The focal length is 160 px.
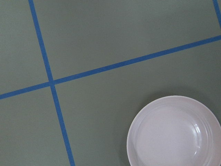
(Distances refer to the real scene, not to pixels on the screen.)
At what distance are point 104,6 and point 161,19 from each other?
0.132m

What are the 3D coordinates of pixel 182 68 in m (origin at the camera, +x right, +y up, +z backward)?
(0.163, 0.033, -0.361)

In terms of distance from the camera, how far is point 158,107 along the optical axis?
0.345m

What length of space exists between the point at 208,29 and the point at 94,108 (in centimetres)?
31.8

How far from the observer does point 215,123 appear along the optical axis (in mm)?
335

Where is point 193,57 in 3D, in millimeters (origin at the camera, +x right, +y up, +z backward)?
(189, 59, -362)

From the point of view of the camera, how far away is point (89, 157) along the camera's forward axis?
35.3 cm

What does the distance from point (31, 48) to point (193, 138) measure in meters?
0.413

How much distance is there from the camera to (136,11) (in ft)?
1.202

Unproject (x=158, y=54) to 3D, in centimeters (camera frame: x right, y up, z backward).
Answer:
(10.8, 6.5, -36.2)

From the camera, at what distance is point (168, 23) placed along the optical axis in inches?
14.38

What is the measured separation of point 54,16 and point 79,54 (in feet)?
0.345

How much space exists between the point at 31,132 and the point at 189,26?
16.81 inches

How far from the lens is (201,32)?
1.196ft

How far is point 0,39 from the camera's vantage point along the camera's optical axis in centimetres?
36.3

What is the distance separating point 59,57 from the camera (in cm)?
36.2

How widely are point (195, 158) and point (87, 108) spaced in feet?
0.853

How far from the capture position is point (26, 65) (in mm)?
361
